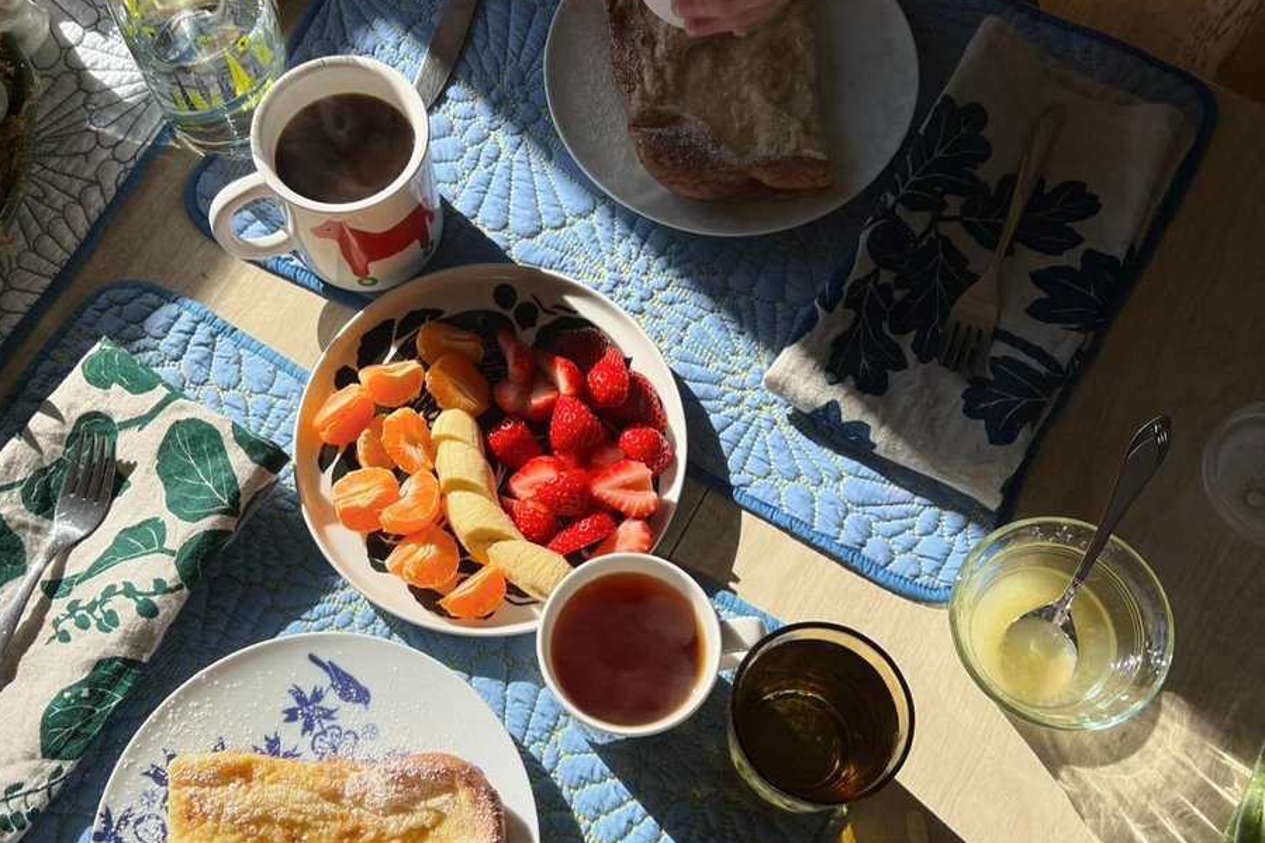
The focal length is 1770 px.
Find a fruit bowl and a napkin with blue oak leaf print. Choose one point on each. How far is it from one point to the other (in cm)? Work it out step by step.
Fruit bowl: at (507, 462), depth ~ 84.1 cm
Napkin with blue oak leaf print: at (956, 241), depth ~ 87.6 cm
Gap in the image plane ~ 24.6 cm
Depth gap = 87.6 - 84.1 = 3.5 cm
Straight-line distance = sqrt(gap in the image plane**2 + depth gap**2) = sqrt(24.6**2 + 3.5**2) = 24.8 cm
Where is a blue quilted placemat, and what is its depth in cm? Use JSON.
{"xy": [617, 242], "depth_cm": 91.2}
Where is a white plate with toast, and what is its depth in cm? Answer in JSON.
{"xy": [300, 728], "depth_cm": 81.1}
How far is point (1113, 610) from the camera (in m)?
0.824
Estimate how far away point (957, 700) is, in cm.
82.6
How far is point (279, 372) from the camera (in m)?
0.896
